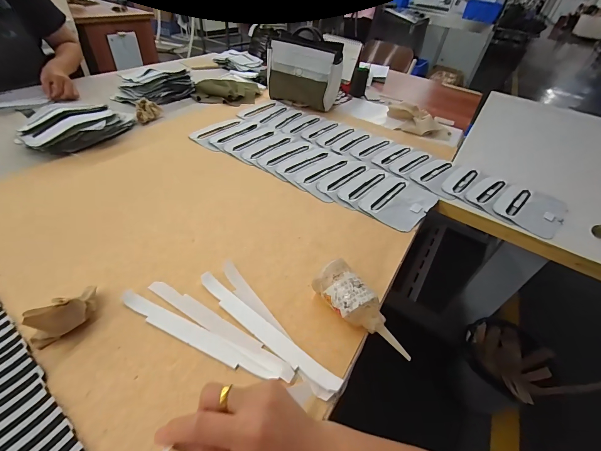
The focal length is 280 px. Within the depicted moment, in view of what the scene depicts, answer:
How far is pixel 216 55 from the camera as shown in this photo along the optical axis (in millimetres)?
1210

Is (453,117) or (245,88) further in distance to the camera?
(453,117)

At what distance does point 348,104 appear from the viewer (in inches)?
42.56

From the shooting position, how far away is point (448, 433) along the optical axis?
101.3cm

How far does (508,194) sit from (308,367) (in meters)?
0.672

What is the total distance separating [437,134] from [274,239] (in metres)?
0.741

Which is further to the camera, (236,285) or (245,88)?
(245,88)

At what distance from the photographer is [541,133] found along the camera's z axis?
101.6 cm

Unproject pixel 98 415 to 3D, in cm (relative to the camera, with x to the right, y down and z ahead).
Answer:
(-22.7, 21.4, 31.3)

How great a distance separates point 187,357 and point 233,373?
0.213ft

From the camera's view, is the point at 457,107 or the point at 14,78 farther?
the point at 457,107

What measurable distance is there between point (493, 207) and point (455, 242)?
3.142ft

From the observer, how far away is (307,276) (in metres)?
0.472

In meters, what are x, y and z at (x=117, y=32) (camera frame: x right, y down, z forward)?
(-1.154, -1.217, 1.754)

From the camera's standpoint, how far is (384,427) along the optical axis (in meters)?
1.103

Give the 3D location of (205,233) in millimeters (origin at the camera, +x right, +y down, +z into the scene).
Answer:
(-182, 15, 533)

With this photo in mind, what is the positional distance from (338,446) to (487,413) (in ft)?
3.628

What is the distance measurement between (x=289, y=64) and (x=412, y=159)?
0.508m

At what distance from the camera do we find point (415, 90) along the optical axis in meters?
1.612

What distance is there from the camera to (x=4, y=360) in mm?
338

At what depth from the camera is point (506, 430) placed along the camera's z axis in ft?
3.137

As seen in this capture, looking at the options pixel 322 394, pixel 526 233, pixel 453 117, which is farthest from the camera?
pixel 453 117

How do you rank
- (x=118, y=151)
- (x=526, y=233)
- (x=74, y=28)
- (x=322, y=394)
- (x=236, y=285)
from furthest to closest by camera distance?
(x=74, y=28) → (x=118, y=151) → (x=526, y=233) → (x=236, y=285) → (x=322, y=394)
